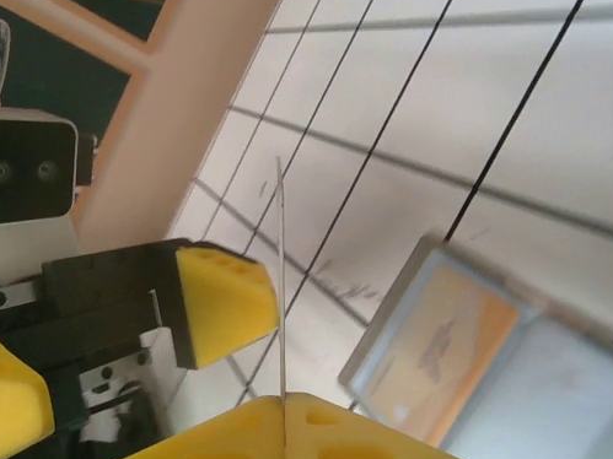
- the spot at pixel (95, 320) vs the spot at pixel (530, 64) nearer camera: the spot at pixel (95, 320)
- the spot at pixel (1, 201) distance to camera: 17.5 centimeters
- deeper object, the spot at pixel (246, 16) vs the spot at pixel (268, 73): the spot at pixel (246, 16)
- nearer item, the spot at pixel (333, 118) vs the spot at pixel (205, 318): the spot at pixel (205, 318)
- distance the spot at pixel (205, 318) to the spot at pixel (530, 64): 21.8 centimeters
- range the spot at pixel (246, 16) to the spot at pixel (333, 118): 30.0 centimeters
